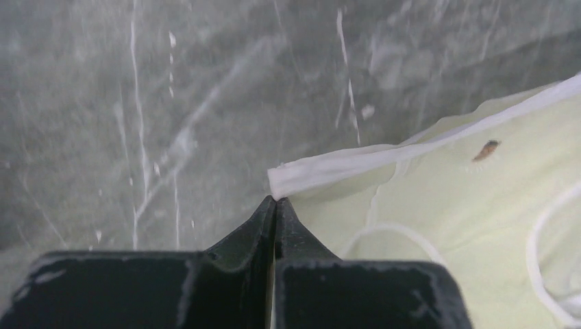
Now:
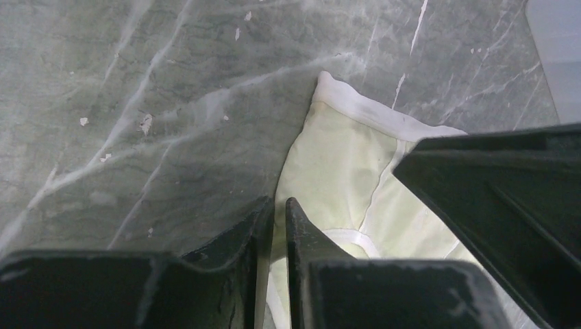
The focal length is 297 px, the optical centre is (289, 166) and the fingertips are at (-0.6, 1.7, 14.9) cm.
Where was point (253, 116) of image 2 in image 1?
[212, 132]
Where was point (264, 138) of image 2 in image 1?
[229, 142]
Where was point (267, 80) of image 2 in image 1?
[207, 105]
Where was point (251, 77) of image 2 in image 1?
[196, 110]
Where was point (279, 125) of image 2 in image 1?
[235, 129]
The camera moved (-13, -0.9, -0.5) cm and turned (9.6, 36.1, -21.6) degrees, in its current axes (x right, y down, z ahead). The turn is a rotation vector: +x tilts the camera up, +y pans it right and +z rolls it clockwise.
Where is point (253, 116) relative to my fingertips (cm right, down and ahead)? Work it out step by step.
In image 1: (212, 132)
Lens distortion: small
With the camera's turn undone = (212, 132) rotated by (-9.6, -36.1, 21.6) degrees = (-40, 93)
Disparity in x = -40 - 253 = -293 px
Pixels from centre = -40 - 289 = -329 px
Depth = (focal length · move right - pixels from centre · move ahead) / disparity = (297 · (-13) - (-329) · (-0.5)) / (-293) = (-3861 - 164.5) / (-293) = -4025.5 / (-293) = 13.7 cm
Right of the camera = (x - centre x) · depth / focal length = (253 - 289) · 13.7 / 297 = -1.7 cm
Down from the camera = (y - centre y) · depth / focal length = (116 - 166) · 13.7 / 297 = -2.3 cm
Offset = (right, down, depth) - fingertips = (-1.7, -2.3, 13.7) - (-0.6, 1.7, 14.9) = (-1.1, -4.0, -1.2) cm
Would the fingertips close on that exact spot? no
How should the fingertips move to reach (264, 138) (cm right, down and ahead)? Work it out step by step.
In image 1: (229, 142)
Lens distortion: small
With the camera's turn undone = (229, 142) rotated by (-9.6, -36.1, 21.6) degrees = (-16, 118)
Disparity in x = -16 - 264 = -280 px
Pixels from centre = -16 - 289 = -305 px
Depth = (focal length · move right - pixels from centre · move ahead) / disparity = (297 · (-13) - (-305) · (-0.5)) / (-280) = (-3861 - 152.5) / (-280) = -4013.5 / (-280) = 14.3 cm
Right of the camera = (x - centre x) · depth / focal length = (264 - 289) · 14.3 / 297 = -1.2 cm
Down from the camera = (y - centre y) · depth / focal length = (138 - 166) · 14.3 / 297 = -1.3 cm
Offset = (right, down, depth) - fingertips = (-1.2, -1.3, 14.3) - (-0.6, 1.7, 14.9) = (-0.6, -3.0, -0.6) cm
Would the fingertips close on that exact spot? no
